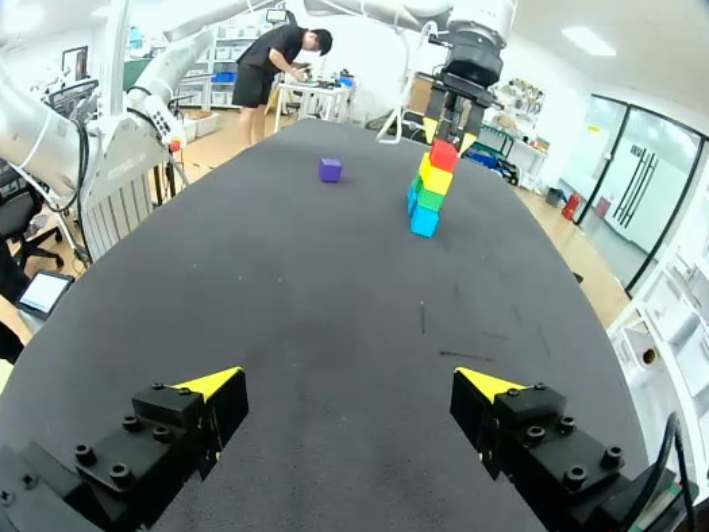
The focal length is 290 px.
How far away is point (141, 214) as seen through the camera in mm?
556

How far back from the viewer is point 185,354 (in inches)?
7.06

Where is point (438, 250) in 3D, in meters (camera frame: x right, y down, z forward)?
(0.109, -0.021, 0.362)

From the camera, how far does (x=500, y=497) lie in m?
0.133

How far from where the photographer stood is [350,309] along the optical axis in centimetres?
25.2

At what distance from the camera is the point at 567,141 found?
11.020 ft

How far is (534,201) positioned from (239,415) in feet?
14.439

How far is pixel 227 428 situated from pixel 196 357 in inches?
4.79

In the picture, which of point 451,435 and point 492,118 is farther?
point 492,118

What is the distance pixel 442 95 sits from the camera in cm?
34.3

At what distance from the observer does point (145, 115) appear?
1.517ft

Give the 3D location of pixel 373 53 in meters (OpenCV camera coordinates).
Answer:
(0.262, -3.199, 3.409)

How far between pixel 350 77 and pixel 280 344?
4281 mm

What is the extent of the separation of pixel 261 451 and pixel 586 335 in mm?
408

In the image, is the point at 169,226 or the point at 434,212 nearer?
the point at 169,226

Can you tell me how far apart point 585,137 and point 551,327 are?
5.045 m

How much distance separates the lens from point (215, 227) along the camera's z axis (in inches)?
11.91

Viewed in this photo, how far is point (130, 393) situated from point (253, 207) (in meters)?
0.271

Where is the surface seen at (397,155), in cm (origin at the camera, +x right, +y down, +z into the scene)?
(10.5, -27.2, 66.2)

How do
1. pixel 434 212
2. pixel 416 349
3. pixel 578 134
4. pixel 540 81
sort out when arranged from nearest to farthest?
pixel 416 349, pixel 434 212, pixel 540 81, pixel 578 134

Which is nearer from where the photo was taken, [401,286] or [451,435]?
[451,435]

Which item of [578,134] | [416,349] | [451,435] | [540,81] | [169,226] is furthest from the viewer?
[578,134]

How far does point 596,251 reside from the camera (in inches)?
110.00
